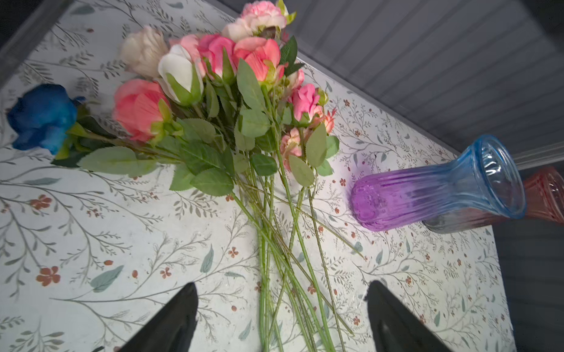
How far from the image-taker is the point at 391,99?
583 mm

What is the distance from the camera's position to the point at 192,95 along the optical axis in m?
0.260

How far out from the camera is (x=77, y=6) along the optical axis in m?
0.296

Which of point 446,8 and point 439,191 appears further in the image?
point 446,8

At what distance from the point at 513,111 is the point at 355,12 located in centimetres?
50.7

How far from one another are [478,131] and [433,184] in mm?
522

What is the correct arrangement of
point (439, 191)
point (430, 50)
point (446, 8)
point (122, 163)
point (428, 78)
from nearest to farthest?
point (122, 163), point (439, 191), point (446, 8), point (430, 50), point (428, 78)

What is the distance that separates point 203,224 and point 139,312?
0.376 ft

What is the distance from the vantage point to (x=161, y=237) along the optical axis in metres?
0.269

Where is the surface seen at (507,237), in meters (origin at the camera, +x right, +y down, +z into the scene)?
(0.731, 0.185, 0.660)

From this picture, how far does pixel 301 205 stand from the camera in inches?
14.73

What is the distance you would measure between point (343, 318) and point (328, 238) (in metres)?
0.125

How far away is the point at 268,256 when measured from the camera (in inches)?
11.37

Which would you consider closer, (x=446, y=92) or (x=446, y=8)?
(x=446, y=8)

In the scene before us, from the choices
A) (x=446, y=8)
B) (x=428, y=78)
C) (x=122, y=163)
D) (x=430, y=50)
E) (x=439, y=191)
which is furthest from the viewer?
(x=428, y=78)

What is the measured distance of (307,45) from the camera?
489 mm

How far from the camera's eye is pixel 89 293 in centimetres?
22.7

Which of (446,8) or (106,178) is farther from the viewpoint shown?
(446,8)

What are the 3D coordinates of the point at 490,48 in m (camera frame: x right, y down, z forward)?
(0.428, -0.246, 0.418)

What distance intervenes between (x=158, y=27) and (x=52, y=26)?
5.12 inches

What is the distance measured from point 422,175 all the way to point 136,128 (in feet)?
1.309

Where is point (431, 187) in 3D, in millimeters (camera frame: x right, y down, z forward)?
(216, 16, 295)

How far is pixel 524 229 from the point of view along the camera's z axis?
24.90 inches
